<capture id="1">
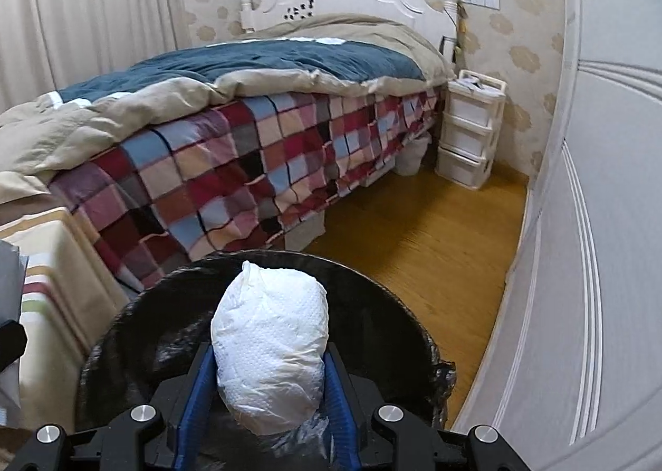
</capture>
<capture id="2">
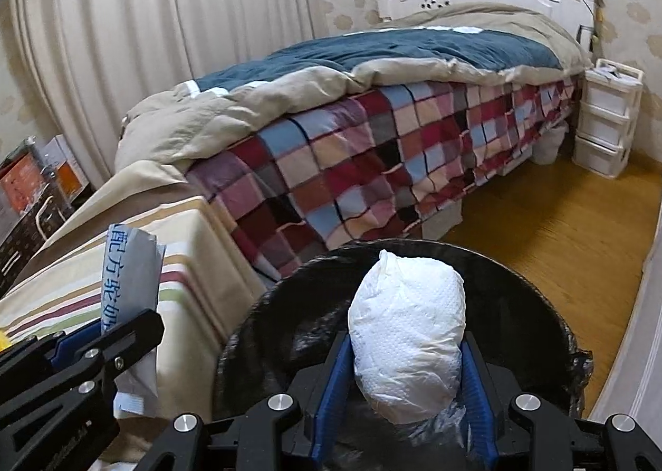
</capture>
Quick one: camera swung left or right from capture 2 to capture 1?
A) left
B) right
B
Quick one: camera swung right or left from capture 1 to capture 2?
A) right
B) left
B
